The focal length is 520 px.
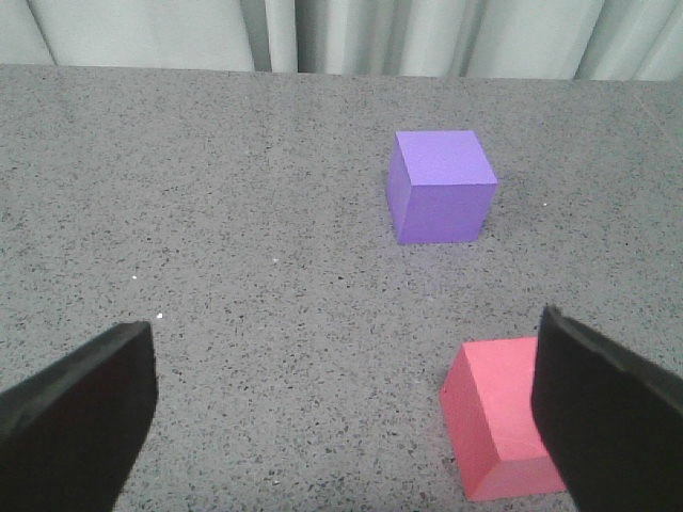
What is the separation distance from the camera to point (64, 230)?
15.02 inches

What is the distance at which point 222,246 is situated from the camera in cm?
38.0

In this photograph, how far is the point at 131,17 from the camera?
1.656ft

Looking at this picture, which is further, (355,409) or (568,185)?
(568,185)

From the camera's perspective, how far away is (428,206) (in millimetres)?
366

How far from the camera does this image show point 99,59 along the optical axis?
53.4 centimetres

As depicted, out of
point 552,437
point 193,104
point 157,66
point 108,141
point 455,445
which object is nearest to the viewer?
point 552,437

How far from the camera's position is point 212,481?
0.270 metres

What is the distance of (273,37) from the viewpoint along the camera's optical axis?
21.06 inches

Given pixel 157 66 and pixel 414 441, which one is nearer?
pixel 414 441

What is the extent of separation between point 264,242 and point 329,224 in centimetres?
5.2

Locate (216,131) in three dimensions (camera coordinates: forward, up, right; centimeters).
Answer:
(47.4, 9.1, -11.4)

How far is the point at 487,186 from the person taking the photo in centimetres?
35.7

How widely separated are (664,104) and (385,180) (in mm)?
338

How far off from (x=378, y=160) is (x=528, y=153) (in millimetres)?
142

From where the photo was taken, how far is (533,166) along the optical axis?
1.540ft

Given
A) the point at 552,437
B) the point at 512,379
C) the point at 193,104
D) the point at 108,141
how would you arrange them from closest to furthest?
1. the point at 552,437
2. the point at 512,379
3. the point at 108,141
4. the point at 193,104

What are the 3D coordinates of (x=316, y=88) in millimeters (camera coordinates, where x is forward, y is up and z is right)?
(537, 148, -27)

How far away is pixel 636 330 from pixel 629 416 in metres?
0.322

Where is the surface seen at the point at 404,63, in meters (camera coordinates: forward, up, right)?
(0.573, 0.184, 0.068)

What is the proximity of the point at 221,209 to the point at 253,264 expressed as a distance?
62 millimetres

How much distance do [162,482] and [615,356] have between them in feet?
0.838

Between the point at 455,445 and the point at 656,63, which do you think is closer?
the point at 455,445
